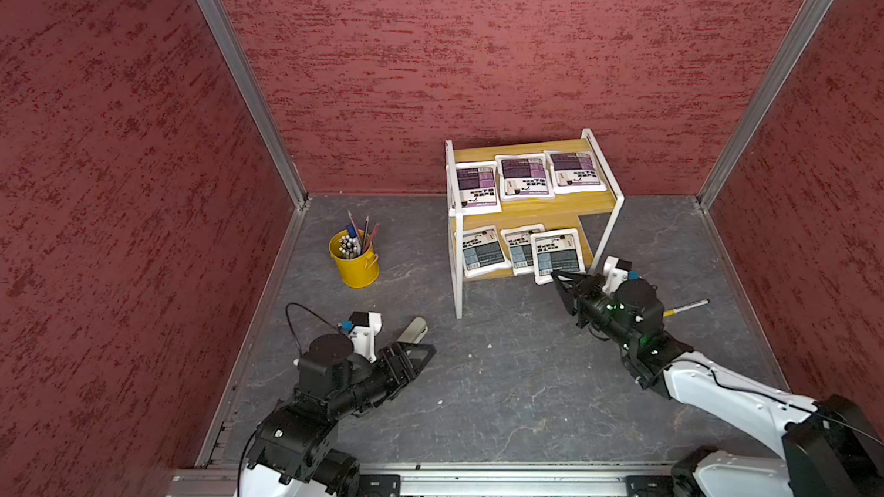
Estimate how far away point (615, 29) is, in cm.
89.3
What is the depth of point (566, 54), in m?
0.935
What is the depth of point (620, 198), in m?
0.739
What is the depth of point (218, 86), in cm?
89.8
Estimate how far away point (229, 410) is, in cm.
88.4
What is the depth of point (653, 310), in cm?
62.3
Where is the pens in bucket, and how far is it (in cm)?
(354, 242), 100.0 cm
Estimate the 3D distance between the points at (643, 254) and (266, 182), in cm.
100.1
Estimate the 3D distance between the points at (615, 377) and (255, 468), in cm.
67.9
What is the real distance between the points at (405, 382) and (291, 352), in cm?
42.5
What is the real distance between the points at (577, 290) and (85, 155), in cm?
76.0
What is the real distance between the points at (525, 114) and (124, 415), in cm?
96.6
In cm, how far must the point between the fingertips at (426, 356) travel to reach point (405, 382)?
10.3
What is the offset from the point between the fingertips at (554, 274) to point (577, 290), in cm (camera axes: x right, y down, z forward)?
2.3, 1.8, -10.2
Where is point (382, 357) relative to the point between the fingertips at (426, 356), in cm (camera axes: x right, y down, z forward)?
-5.5, -2.4, -9.0
